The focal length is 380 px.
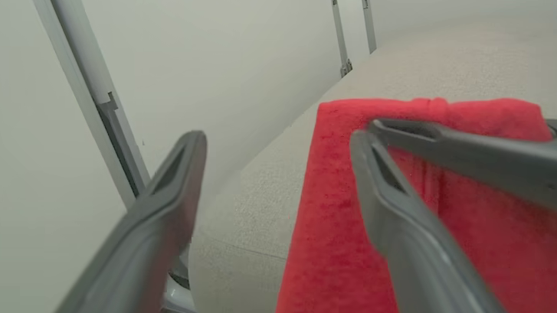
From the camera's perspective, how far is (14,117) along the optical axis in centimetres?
57.0

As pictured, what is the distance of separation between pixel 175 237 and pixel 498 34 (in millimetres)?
1054

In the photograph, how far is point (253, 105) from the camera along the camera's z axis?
106.4cm

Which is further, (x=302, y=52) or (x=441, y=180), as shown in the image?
(x=302, y=52)

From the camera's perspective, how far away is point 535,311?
0.148 m

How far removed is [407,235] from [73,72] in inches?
27.55

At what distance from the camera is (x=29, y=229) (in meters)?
0.607

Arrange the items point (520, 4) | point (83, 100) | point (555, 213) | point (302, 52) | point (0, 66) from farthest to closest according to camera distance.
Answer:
1. point (302, 52)
2. point (520, 4)
3. point (83, 100)
4. point (0, 66)
5. point (555, 213)

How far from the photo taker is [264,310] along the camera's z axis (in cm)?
46.8

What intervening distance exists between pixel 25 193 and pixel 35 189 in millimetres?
16

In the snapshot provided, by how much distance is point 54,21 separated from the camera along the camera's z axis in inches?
23.76

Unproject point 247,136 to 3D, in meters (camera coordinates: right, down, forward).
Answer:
(-0.085, -0.058, 1.059)

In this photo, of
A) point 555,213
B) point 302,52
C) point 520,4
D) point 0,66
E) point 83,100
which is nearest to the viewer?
point 555,213

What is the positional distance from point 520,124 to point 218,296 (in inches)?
18.06

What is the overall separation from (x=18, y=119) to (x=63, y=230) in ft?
0.661

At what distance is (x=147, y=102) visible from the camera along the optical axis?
2.536ft

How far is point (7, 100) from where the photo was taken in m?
0.560

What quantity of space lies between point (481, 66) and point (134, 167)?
2.365 feet

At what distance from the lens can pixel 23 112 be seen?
580mm

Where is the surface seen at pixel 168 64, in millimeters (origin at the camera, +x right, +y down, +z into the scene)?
(-239, -200, 804)

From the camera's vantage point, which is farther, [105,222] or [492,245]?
[105,222]

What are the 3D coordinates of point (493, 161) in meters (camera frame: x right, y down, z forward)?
(0.081, 0.002, 0.139)

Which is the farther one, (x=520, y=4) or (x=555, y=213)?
(x=520, y=4)
